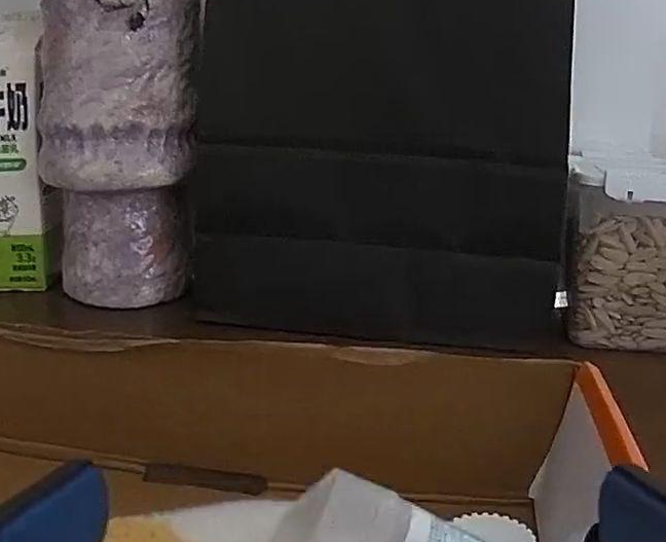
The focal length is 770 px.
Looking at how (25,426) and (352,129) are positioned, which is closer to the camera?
(25,426)

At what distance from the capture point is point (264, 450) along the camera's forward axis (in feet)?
1.091

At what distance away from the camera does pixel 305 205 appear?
517 mm

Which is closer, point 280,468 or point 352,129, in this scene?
point 280,468

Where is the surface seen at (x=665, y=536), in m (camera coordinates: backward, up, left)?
(-0.102, -0.040, -0.050)

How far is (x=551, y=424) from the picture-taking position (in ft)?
1.012

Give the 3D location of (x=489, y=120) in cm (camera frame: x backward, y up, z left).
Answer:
(-47.3, 9.6, -9.9)

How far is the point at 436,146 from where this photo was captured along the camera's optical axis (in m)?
0.489

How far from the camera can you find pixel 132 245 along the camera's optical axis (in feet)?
1.854

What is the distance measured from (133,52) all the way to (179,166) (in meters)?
0.091

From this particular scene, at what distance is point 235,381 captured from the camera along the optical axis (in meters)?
0.324

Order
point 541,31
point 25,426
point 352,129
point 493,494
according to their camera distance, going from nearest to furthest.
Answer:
point 493,494
point 25,426
point 541,31
point 352,129

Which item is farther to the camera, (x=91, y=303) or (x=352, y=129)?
(x=91, y=303)

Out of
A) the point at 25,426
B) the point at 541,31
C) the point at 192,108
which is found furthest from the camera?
the point at 192,108

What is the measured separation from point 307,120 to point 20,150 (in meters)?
0.245

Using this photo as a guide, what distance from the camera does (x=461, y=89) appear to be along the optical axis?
47.5cm

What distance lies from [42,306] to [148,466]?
0.282m

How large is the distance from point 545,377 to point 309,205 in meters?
0.252

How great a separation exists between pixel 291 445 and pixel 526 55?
0.283m

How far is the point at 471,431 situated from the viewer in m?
0.315

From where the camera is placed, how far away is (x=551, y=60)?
0.450 metres

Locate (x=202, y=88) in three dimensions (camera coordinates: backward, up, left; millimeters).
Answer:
(-513, 125, 90)

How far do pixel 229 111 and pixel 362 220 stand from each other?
118mm
